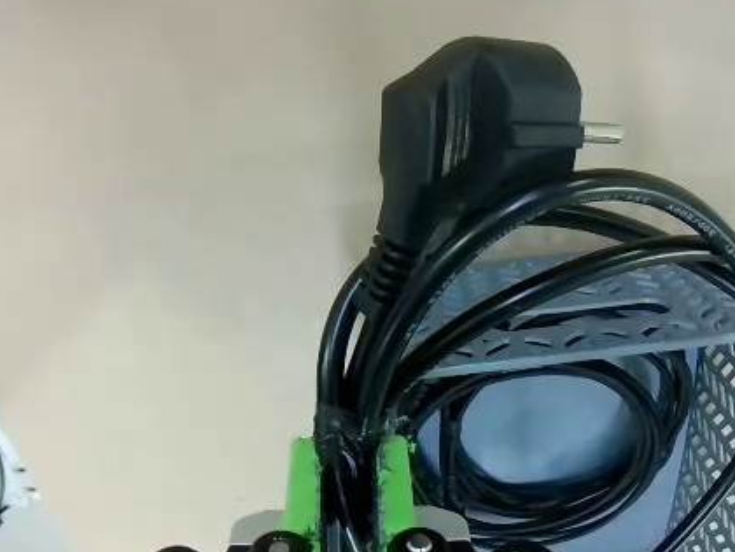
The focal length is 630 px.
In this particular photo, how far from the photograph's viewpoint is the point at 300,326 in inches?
14.84

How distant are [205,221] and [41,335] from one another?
154 mm

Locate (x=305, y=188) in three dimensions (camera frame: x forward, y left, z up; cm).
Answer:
(34.4, 3.4, 4.8)

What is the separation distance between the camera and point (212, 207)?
1.149ft

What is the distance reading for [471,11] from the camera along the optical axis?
0.301 metres

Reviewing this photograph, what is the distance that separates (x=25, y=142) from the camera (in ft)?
1.114

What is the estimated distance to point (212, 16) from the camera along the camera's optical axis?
30.8 cm

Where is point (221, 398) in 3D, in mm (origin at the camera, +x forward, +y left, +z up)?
(402, 96, -80)

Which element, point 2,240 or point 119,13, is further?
point 2,240

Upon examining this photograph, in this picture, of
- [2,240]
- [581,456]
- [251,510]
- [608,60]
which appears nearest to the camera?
[608,60]

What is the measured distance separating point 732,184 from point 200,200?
12.14 inches

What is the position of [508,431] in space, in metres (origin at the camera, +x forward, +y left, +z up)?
(0.395, -0.091, -0.100)

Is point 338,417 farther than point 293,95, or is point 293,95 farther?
point 293,95

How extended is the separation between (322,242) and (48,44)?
19.9cm

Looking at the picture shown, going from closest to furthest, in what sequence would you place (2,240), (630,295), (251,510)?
(630,295) → (2,240) → (251,510)

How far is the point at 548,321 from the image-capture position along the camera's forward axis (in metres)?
0.267

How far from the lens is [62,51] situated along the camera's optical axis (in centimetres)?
31.7

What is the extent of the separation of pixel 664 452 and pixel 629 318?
171 millimetres

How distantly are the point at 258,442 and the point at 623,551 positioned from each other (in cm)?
29.6

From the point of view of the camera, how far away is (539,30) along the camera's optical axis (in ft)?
0.991

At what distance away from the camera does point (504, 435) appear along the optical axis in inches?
15.57

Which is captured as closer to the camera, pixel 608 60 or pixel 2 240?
pixel 608 60

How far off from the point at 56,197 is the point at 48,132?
4.1cm
